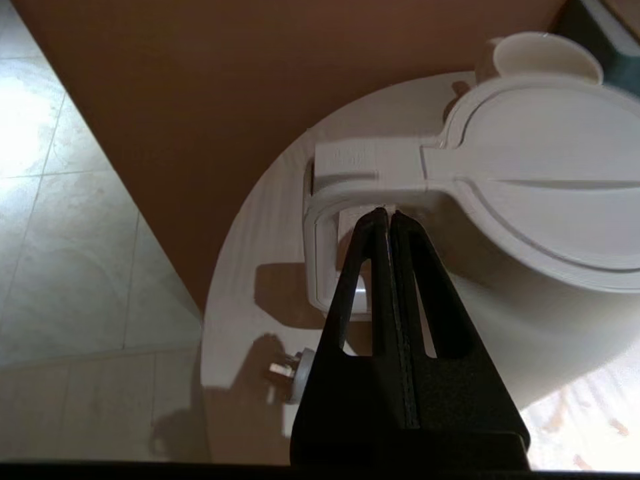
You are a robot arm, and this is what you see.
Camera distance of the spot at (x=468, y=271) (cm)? 17.9 cm
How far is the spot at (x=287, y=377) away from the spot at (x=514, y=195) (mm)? 221 mm
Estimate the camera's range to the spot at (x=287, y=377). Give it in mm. 326 mm
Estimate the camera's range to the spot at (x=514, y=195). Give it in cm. 17.0 cm
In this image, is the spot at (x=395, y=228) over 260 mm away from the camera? No
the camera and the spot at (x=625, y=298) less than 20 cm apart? Yes
